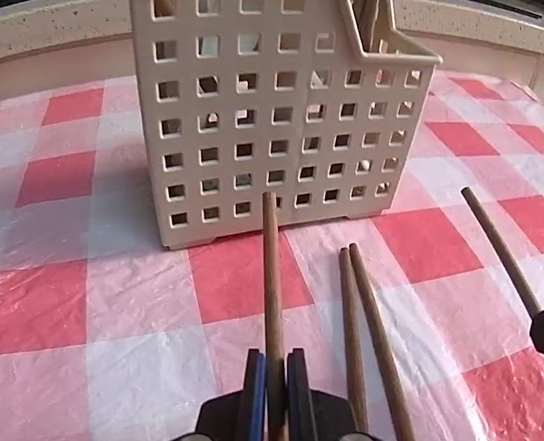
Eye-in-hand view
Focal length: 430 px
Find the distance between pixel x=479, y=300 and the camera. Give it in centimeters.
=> 21.6 centimetres
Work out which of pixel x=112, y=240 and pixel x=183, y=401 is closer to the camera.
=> pixel x=183, y=401
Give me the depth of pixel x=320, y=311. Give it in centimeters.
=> 20.4 centimetres
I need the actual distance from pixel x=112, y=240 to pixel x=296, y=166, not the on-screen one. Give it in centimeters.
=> 11.0 centimetres
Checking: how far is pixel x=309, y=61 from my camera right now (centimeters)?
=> 17.5 centimetres
